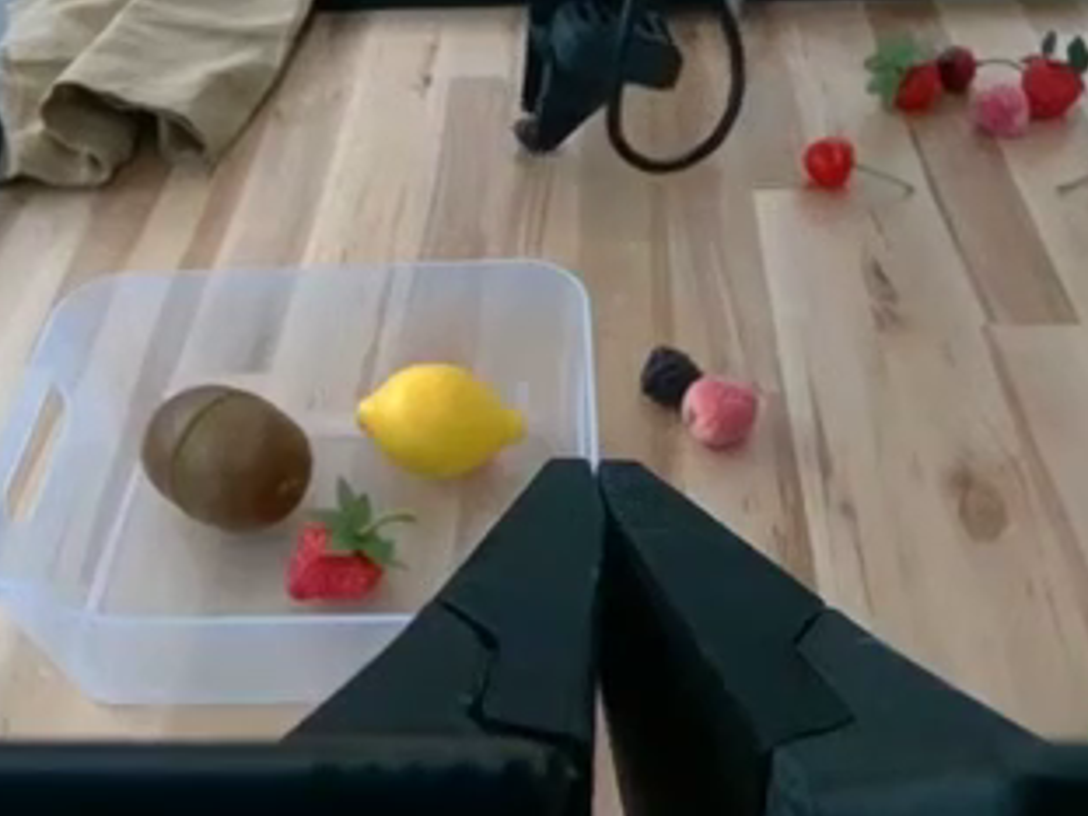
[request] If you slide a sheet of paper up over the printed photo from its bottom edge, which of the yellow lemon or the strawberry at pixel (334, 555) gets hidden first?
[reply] the strawberry
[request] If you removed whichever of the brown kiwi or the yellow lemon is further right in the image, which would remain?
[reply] the brown kiwi
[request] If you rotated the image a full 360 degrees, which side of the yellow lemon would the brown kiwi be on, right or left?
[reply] left
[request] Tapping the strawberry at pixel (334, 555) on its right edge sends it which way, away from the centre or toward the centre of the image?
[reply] away from the centre
